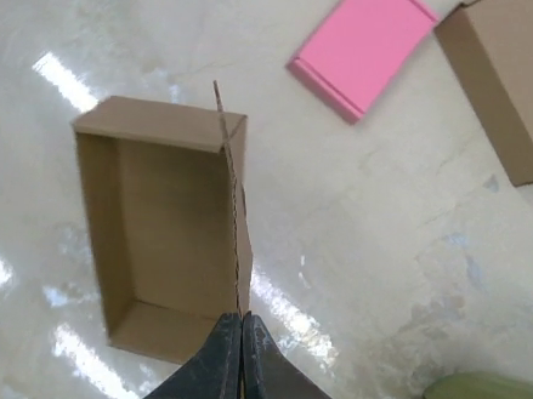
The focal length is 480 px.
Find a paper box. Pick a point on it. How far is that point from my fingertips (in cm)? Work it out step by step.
Where the fingertips would meet: pixel (241, 314), depth ≈ 14.9 cm
Paper box: pixel (351, 56), depth ≈ 43.6 cm
Forward = object depth − fingertip depth = 43.6 − 14.9 = 28.7 cm
Right of the fingertips ≈ 9.8 cm
Down from the fingertips ≈ -20.2 cm
Distance = √(forward² + right² + down²) = √(28.7² + 9.8² + (-20.2)²) = 36.4 cm
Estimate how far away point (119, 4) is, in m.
0.43
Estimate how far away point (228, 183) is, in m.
0.31
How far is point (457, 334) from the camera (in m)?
0.48
